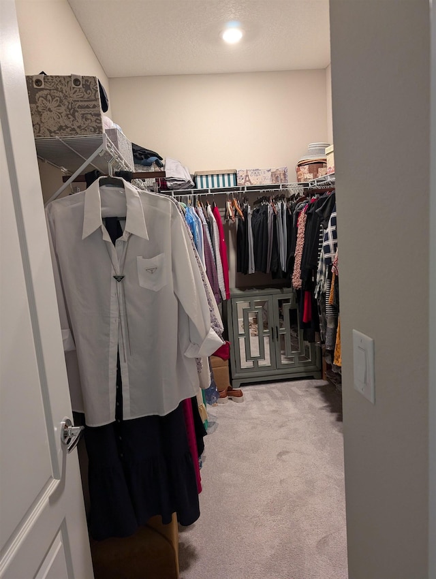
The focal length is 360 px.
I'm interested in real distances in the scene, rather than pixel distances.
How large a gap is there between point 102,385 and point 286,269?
2356 millimetres

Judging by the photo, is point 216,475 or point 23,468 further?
point 216,475

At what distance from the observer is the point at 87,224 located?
1.33 m

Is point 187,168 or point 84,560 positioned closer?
point 84,560

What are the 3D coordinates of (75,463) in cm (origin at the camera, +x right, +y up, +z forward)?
(-40, -49, 100)

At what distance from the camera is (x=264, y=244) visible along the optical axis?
338 cm

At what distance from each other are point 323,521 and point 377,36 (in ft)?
6.63

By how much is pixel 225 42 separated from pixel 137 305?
273cm

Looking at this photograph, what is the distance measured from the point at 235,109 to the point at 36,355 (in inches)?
143

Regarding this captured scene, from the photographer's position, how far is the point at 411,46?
18.0 inches

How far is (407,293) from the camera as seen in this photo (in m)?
0.52

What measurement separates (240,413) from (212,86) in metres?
3.21

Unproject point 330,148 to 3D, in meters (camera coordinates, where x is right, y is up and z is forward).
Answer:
(0.94, 1.18, 3.02)

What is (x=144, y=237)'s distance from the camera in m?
1.36

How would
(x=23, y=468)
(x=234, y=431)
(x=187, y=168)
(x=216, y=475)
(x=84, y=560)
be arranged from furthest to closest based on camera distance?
1. (x=187, y=168)
2. (x=234, y=431)
3. (x=216, y=475)
4. (x=84, y=560)
5. (x=23, y=468)

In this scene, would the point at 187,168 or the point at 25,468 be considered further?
the point at 187,168

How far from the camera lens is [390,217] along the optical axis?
0.55m

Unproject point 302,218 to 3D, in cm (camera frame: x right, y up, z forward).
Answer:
(71, 59, 302)

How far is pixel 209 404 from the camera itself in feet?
9.89

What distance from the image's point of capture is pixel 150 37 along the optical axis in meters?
2.88

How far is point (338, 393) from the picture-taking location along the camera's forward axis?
3164 mm

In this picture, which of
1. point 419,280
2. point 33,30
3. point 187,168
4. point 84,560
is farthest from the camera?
point 187,168

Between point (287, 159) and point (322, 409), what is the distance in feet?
8.44
